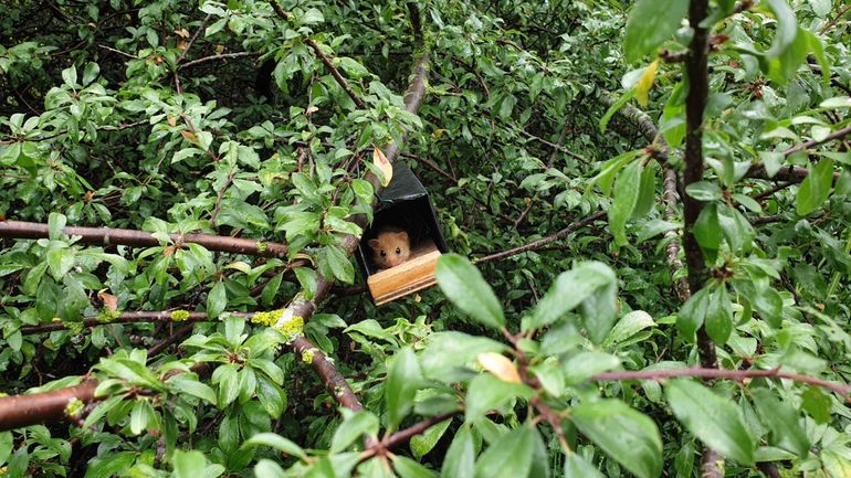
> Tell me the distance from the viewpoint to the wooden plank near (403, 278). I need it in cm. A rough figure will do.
Approx. 50 centimetres
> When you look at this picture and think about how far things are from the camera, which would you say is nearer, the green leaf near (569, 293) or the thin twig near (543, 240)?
The green leaf
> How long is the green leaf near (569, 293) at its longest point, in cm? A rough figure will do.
Approx. 4 centimetres
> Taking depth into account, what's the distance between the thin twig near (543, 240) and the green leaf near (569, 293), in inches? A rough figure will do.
Approx. 16 inches
